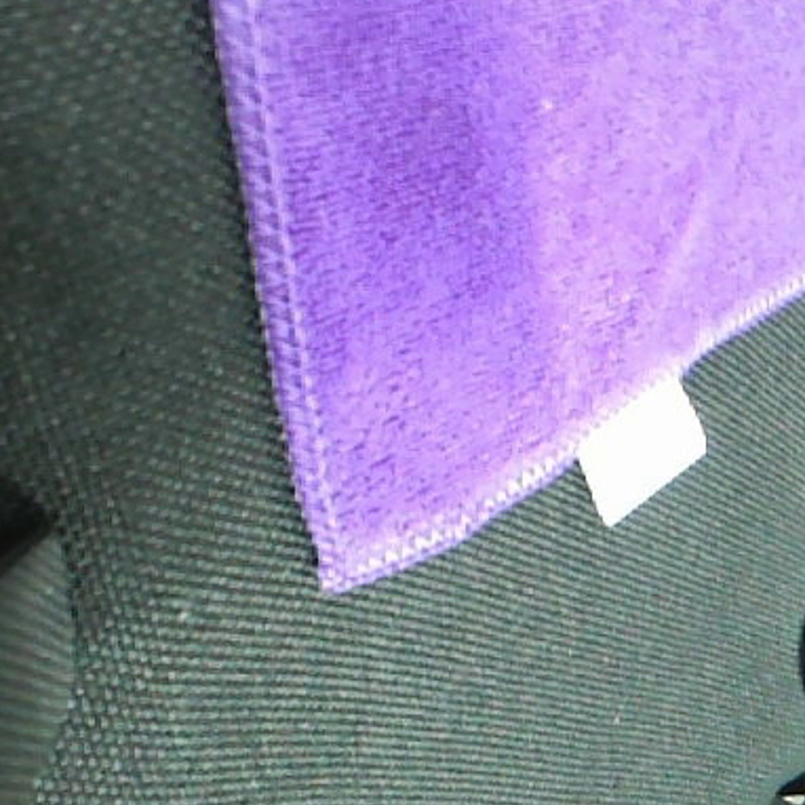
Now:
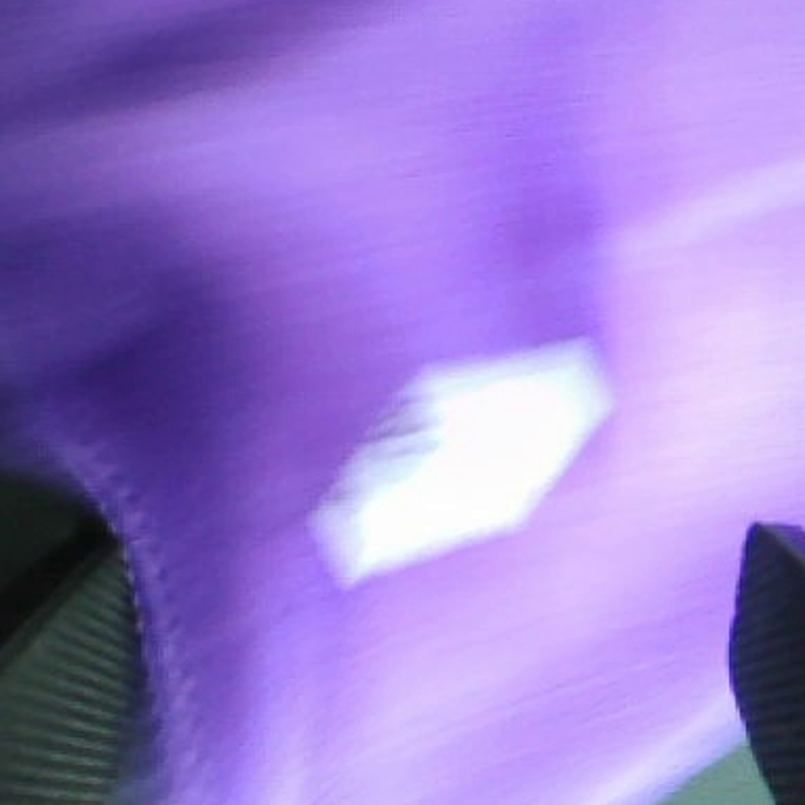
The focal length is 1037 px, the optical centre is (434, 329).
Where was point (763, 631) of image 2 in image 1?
on the gripper
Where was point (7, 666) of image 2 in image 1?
on the gripper
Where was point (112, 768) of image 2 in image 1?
on the gripper
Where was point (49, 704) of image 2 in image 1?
on the gripper
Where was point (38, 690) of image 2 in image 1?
on the gripper
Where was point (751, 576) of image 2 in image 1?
on the gripper
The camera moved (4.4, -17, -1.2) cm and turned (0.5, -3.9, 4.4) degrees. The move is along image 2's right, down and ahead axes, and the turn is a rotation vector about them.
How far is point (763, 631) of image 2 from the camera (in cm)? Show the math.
Same point in image 1: it moves with the camera, so can't triangulate
Depth by eye: about 11.1 cm
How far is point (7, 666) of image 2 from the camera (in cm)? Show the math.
Same point in image 1: it moves with the camera, so can't triangulate
Depth by eye: about 8.7 cm
